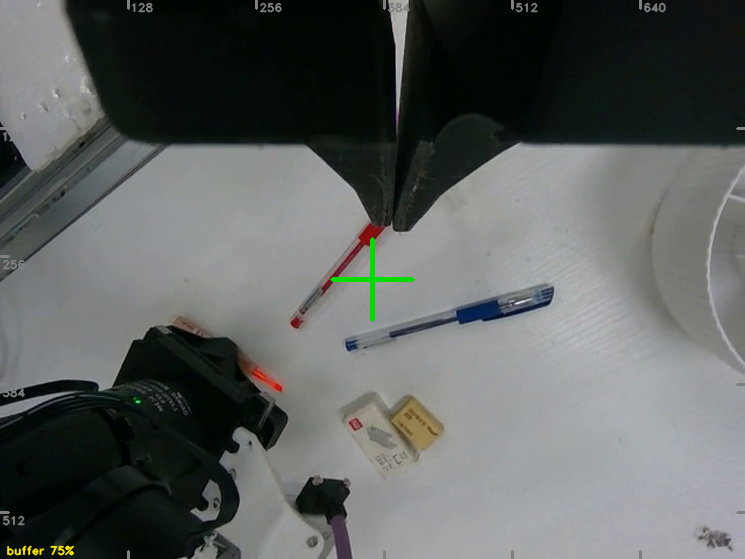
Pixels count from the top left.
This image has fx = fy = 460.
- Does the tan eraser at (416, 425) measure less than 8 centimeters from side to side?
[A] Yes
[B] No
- [A] Yes
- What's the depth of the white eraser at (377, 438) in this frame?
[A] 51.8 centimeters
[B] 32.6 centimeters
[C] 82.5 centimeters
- [B] 32.6 centimeters
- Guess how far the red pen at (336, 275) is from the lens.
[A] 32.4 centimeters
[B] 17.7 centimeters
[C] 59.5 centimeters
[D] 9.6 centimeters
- [A] 32.4 centimeters
